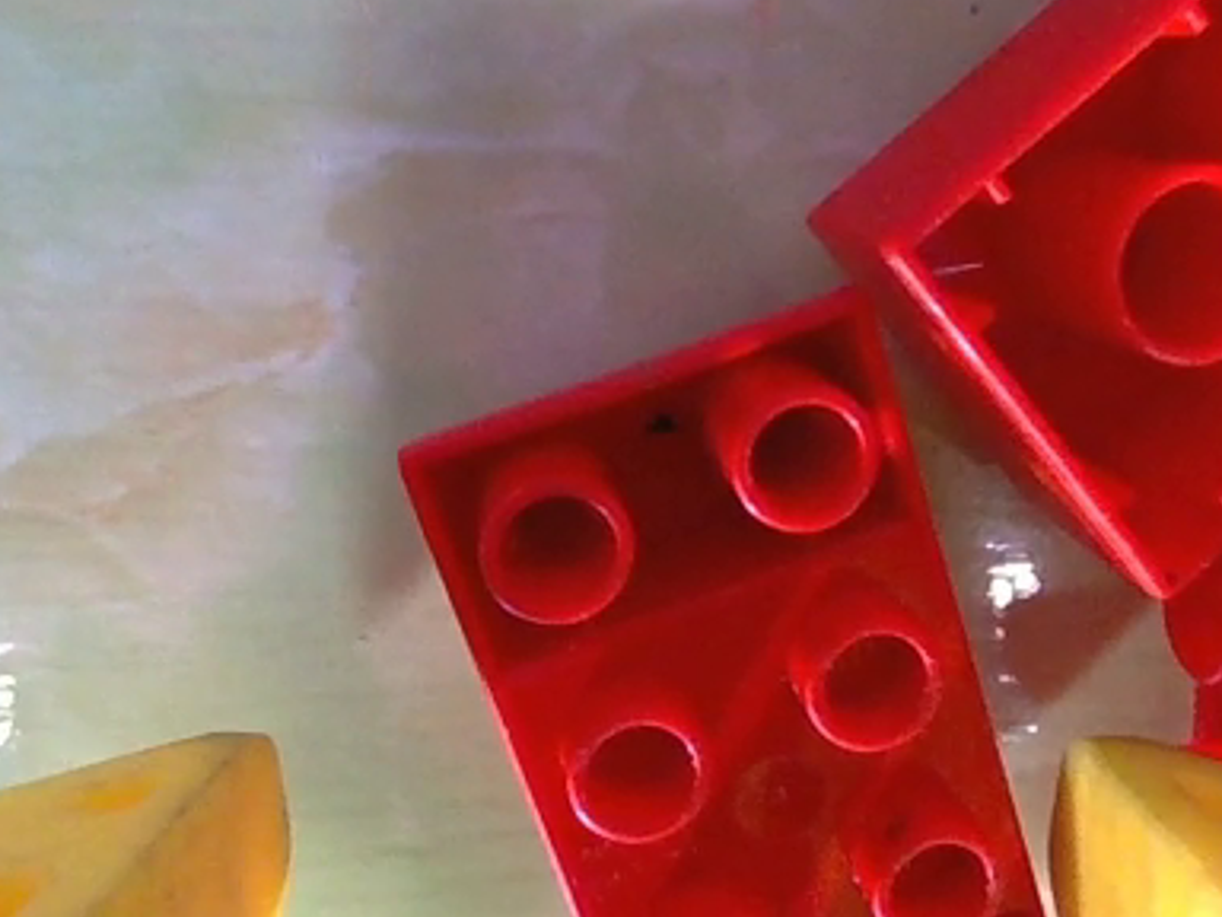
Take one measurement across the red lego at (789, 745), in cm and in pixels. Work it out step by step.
Actual size ≈ 3.3 cm
Edge pixels: (544, 833), (976, 679)
Size in pixels = √((976 - 544)² + (833 - 679)²) = 459 px
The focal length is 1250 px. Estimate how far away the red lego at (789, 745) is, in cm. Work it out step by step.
Distance = focal length × actual size / size in pixels = 1250 × 3.3 / 459 = 9.0 cm
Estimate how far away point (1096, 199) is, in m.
0.081
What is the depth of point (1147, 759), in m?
0.084
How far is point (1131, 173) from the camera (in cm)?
8.1
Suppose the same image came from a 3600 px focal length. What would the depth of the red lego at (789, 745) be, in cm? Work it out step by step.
Distance = focal length × actual size / size in pixels = 3600 × 3.3 / 459 = 25.9 cm
